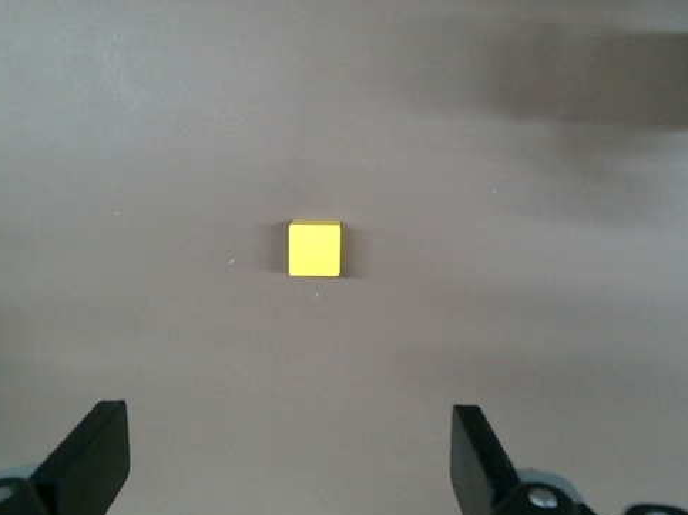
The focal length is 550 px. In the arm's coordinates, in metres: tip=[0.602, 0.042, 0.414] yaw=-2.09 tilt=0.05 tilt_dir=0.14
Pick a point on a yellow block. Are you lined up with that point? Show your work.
Yellow block: at (314, 238)
Going straight down, the gripper lands at: (327, 250)
Error right in the image: about -0.013 m
Error up in the image: about 0.012 m
Image right, in the arm's axes = (cos(yaw), sin(yaw)) = (cos(-2.09), sin(-2.09)) = (-0.496, -0.868)
Image up, in the arm's axes = (-sin(yaw), cos(yaw)) = (0.868, -0.496)
Move = error right * image right + error up * image up = -0.013 * (-0.496, -0.868) + 0.012 * (0.868, -0.496) = (0.017, 0.005) m
Goal = tip + move = (0.602, 0.042) + (0.017, 0.005) = (0.619, 0.047) m
Distance to move = sqrt(0.017^2 + 0.005^2) = 0.018 m
Lined up (within 0.02 m)? 0.018 < 0.02, so yes
